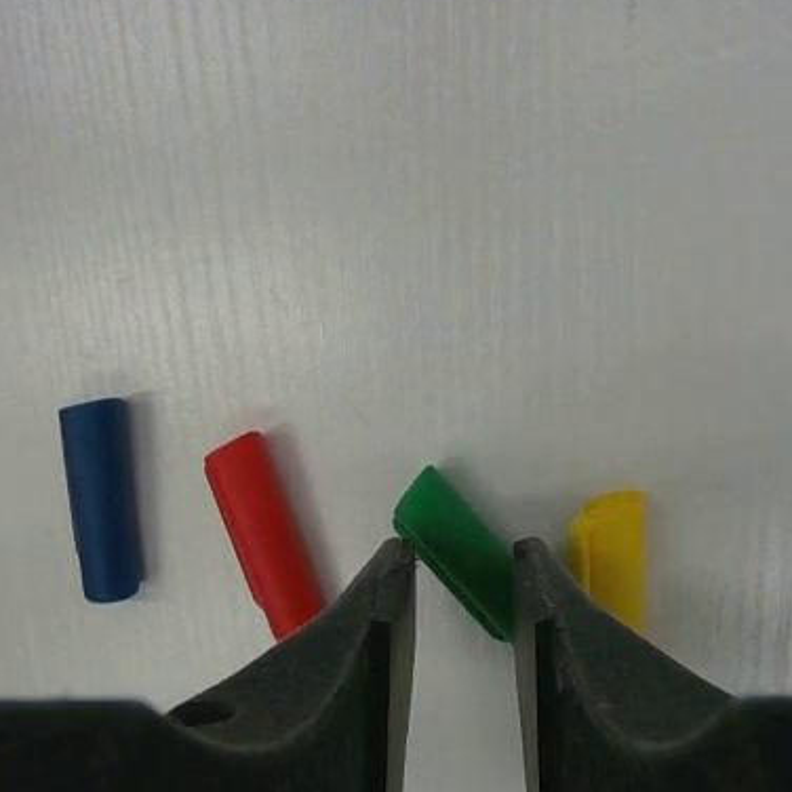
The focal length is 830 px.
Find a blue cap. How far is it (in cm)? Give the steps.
Location: (97, 437)
Opposite edges: (92, 402), (111, 601)
Span in pixels = sqrt((111 - 92)**2 + (601 - 402)**2) = 200 px
Actual span ~ 4.0 cm
Distance = focal length * actual span / span in pixels = 830 * 4.0 / 200 = 16.6 cm
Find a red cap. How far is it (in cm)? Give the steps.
Location: (241, 477)
Opposite edges: (234, 546), (295, 524)
Span in pixels = sqrt((295 - 234)**2 + (546 - 524)**2) = 65 px
Actual span ~ 1.2 cm
Distance = focal length * actual span / span in pixels = 830 * 1.2 / 65 = 15.3 cm
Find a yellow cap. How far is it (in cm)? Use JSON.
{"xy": [607, 536], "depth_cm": 14.9}
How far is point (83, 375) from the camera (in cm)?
16.5
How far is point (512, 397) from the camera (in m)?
0.152
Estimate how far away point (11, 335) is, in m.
0.166
